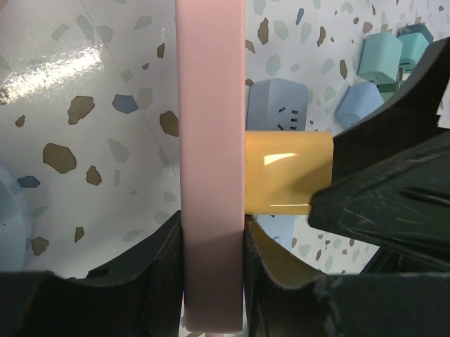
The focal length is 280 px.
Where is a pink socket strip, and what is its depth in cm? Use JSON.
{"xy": [209, 26], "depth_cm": 10.2}
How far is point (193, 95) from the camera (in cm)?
10.6
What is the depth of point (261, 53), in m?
0.225
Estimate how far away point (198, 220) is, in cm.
11.4
